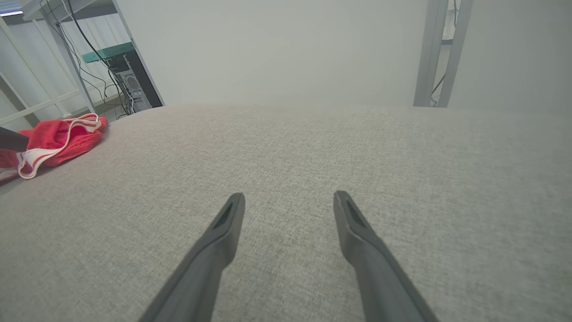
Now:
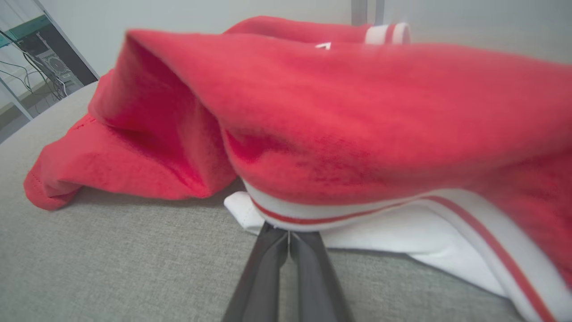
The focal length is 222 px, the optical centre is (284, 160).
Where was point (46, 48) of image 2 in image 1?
[128, 68]
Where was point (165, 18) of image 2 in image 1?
[231, 59]
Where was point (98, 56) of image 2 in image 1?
[166, 83]
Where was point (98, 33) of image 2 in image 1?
[170, 63]
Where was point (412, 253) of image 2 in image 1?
out of view
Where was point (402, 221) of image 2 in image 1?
out of view
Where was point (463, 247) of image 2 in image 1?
out of view
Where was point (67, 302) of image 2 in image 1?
out of view
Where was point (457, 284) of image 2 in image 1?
out of view
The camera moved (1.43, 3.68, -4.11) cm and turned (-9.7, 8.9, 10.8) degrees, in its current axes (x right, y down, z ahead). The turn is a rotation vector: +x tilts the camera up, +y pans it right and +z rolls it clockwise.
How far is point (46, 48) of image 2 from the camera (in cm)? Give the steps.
Same point in image 1: (128, 68)
Lens distortion: too large to triangulate
Depth ≈ 94.0 cm
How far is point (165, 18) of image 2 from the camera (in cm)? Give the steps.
Same point in image 1: (231, 59)
Lens distortion: small
Without the rotation = (231, 59) rotated by (9.7, -8.9, -10.8) degrees = (160, 19)
Parallax in x = 160 − 165 = -5 px, too small to triangulate
Depth ≈ 60.6 cm
